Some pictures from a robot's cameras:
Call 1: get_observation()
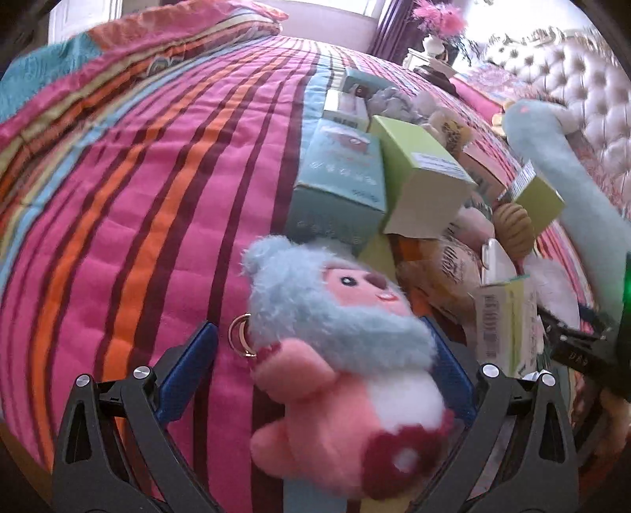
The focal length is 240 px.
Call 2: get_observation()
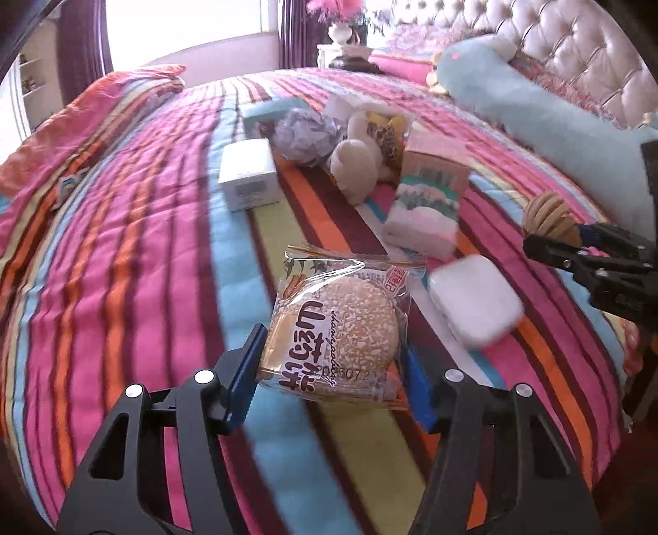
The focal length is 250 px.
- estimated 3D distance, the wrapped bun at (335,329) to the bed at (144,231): 20.6 cm
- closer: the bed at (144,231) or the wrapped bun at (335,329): the wrapped bun
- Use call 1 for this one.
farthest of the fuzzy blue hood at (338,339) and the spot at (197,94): the spot at (197,94)
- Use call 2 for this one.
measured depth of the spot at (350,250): 17.6 cm
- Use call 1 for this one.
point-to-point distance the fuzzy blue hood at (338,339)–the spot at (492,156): 56.4 cm
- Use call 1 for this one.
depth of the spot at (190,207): 14.3 cm
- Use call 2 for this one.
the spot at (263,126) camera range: 26.5 cm
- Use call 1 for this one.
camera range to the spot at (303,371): 6.4 cm
